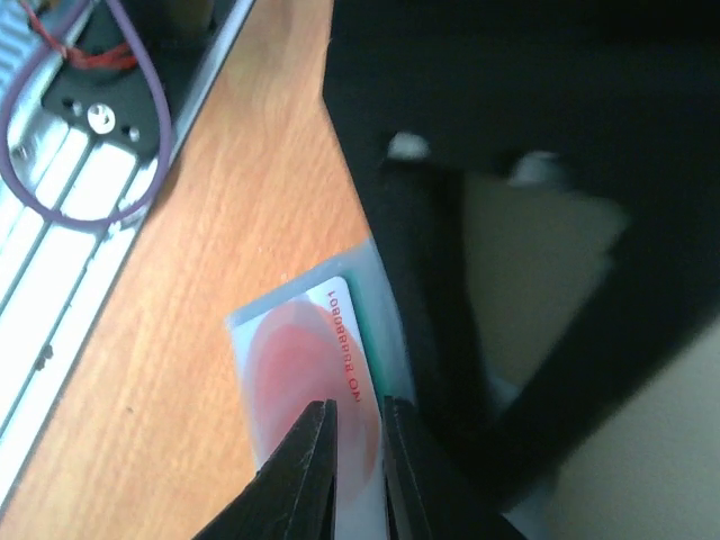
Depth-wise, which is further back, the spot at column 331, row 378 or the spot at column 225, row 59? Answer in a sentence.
The spot at column 225, row 59 lies farther out.
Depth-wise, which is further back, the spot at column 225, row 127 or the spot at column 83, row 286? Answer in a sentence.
The spot at column 225, row 127 lies farther out.
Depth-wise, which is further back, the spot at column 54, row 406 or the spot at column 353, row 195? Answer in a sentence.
The spot at column 353, row 195 lies farther out.
